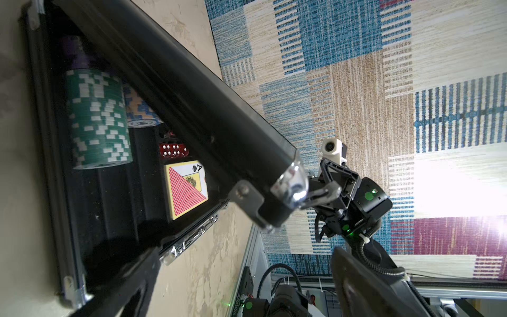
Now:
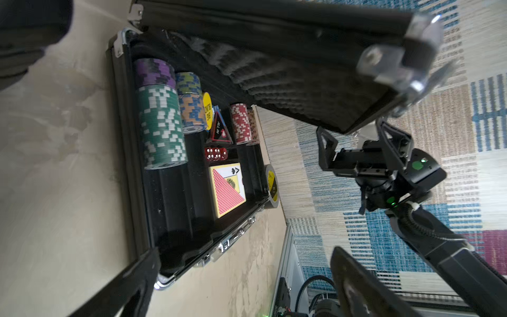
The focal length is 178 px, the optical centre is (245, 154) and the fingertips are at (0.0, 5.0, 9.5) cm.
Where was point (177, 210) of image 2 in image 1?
[121, 214]
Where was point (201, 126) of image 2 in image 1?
[153, 120]
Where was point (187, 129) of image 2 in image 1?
[137, 122]
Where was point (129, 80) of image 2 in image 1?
[47, 60]
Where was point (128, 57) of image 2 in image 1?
[47, 30]
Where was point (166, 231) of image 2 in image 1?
[106, 238]
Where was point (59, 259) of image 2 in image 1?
out of view
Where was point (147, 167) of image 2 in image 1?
[78, 168]
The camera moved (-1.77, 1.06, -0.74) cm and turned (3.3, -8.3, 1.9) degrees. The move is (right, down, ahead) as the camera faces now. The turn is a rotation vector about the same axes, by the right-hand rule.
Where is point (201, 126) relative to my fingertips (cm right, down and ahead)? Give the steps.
In image 1: (153, 120)
Lens distortion: small
With the camera's turn undone = (153, 120) rotated by (-3.3, 8.3, -1.9) degrees = (183, 135)
Shift in x = 183 - 201 = -18 px
Pixels from centre = 183 - 245 = -62 px
Depth = (focal length × move right - pixels from centre × move ahead) / shift = (178 × (-1.77) - (-62) × (-0.74)) / (-18) = (-315.06 - 45.88) / (-18) = -360.94 / (-18) = 20.1 cm
Right of the camera ≈ -5.0 cm
Down from the camera ≈ -2.9 cm
From the fingertips = (right, down, depth) - fingertips = (-5.0, -2.9, 20.1) - (0.0, 5.0, 9.5) = (-5.0, -7.9, 10.6) cm
Would closing now pinch that exact spot? no
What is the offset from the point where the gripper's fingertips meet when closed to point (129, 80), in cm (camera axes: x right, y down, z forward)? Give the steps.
In image 1: (47, 60)
Lens distortion: small
With the camera's turn undone = (47, 60) rotated by (-3.3, 8.3, -1.9) degrees = (99, 89)
Shift in x = 99 - 129 = -30 px
Pixels from centre = 99 - 245 = -146 px
Depth = (focal length × move right - pixels from centre × move ahead) / shift = (178 × (-1.77) - (-146) × (-0.74)) / (-30) = (-315.06 - 108.04) / (-30) = -423.1 / (-30) = 14.1 cm
Right of the camera ≈ -9.2 cm
Down from the camera ≈ -5.5 cm
From the fingertips = (right, down, depth) - fingertips = (-9.2, -5.5, 14.1) - (0.0, 5.0, 9.5) = (-9.2, -10.5, 4.6) cm
Would closing now pinch that exact spot? no
